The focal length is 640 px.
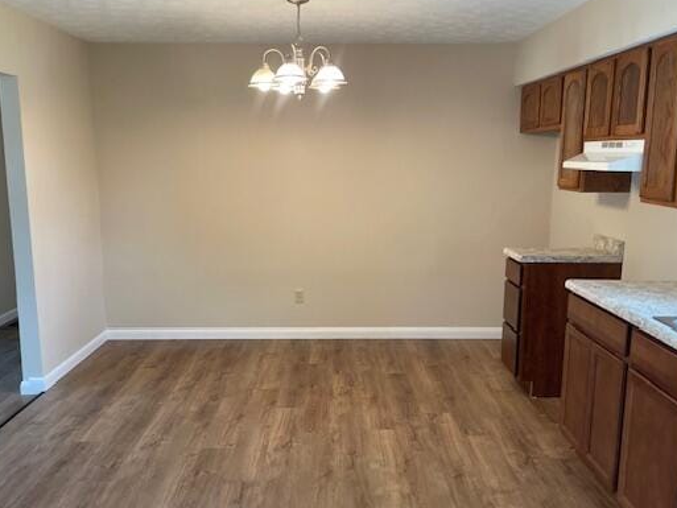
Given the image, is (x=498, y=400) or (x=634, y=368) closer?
(x=634, y=368)

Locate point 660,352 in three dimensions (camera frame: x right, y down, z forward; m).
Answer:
(1.25, 0.38, 2.47)

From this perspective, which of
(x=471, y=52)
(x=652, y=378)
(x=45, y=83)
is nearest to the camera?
(x=652, y=378)

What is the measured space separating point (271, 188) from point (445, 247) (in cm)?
162

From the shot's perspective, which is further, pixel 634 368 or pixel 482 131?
pixel 482 131

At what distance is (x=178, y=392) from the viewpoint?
4.47 meters

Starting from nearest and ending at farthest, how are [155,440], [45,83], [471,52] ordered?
[155,440] → [45,83] → [471,52]

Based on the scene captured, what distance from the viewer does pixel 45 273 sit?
448cm

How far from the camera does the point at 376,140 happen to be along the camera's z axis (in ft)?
18.1

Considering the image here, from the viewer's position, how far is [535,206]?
220 inches

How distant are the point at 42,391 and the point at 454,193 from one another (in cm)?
361

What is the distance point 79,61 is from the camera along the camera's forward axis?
5221mm

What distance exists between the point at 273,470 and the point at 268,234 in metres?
2.66

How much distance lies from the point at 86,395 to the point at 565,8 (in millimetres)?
4063

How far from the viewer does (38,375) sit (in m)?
4.42

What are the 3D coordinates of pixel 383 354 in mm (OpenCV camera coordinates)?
(376, 842, 5333)

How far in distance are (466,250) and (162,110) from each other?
114 inches

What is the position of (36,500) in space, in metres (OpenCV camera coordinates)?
(-1.46, 1.19, 3.03)

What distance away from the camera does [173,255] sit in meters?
5.66

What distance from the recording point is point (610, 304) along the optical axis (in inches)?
113

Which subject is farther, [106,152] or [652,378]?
[106,152]

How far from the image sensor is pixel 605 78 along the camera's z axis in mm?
3796

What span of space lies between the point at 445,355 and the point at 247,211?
210 cm
